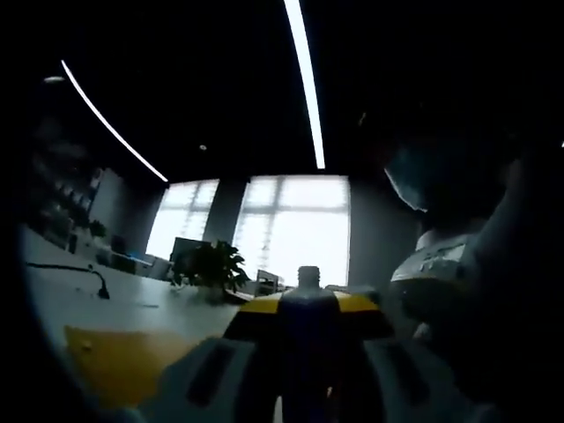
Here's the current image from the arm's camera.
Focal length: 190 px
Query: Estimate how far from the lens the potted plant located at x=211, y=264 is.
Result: Approximately 0.95 m.
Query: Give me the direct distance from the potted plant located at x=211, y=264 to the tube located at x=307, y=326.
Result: Approximately 1.02 m.
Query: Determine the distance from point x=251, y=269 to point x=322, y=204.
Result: Approximately 1.51 m.
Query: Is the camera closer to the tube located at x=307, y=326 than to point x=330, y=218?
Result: Yes.
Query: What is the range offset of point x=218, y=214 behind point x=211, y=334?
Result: Approximately 2.81 m.
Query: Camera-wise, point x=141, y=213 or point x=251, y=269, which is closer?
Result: Point x=251, y=269.
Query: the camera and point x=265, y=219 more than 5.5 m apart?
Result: No.
